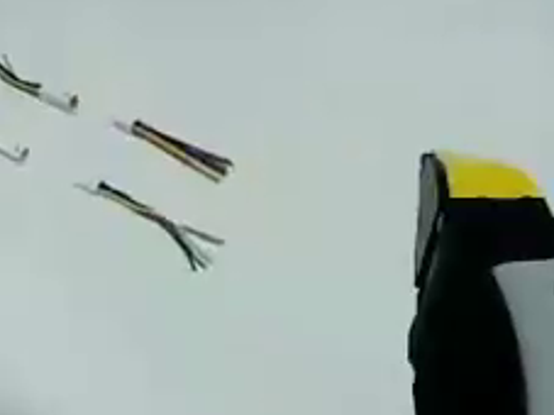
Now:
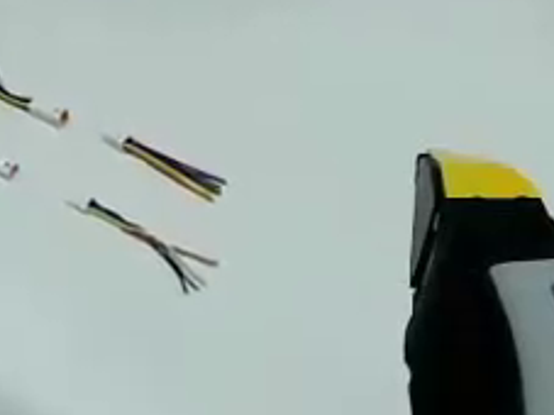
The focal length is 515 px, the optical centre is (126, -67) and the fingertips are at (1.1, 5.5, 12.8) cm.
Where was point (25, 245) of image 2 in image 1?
[35, 226]
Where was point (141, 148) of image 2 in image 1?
[149, 131]
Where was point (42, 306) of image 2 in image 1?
[51, 285]
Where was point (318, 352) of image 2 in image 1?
[322, 330]
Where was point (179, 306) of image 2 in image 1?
[184, 285]
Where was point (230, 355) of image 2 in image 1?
[236, 332]
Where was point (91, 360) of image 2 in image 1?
[99, 338]
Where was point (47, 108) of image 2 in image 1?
[57, 93]
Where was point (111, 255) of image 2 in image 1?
[117, 235]
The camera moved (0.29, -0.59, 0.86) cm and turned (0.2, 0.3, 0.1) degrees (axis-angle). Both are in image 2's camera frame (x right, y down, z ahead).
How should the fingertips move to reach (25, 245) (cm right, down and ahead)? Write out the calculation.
Same point in image 1: (35, 226)
Lens distortion: too large to triangulate
Estimated depth ~ 23.7 cm
Right of the camera ~ -5.5 cm
Down from the camera ~ 16.8 cm
Offset = (right, down, depth) - fingertips = (-5.5, 16.8, 23.7) - (1.1, 5.5, 12.8) = (-6.6, 11.3, 10.9) cm
Would the fingertips close on that exact spot? no
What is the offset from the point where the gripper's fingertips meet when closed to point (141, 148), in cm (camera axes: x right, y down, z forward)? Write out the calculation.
Same point in image 1: (149, 131)
Lens distortion: too large to triangulate
Estimated depth ~ 29.6 cm
Right of the camera ~ 0.9 cm
Down from the camera ~ 13.2 cm
Offset = (right, down, depth) - fingertips = (0.9, 13.2, 29.6) - (1.1, 5.5, 12.8) = (-0.2, 7.7, 16.8) cm
Would the fingertips close on that exact spot? no
